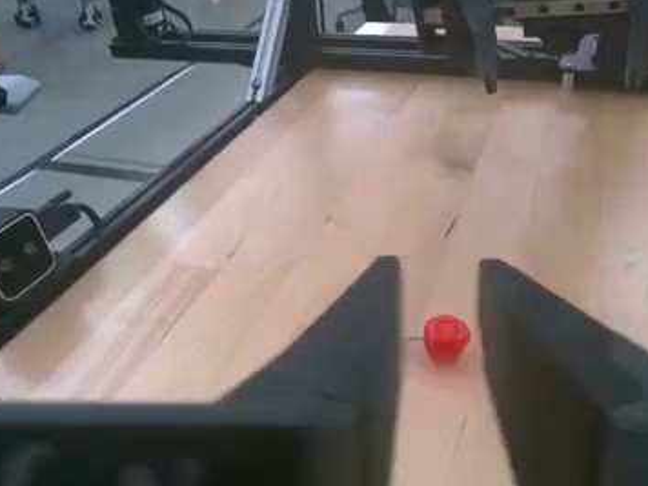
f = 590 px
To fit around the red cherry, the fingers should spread 2.2 cm.
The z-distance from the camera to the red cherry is 30.8 cm.
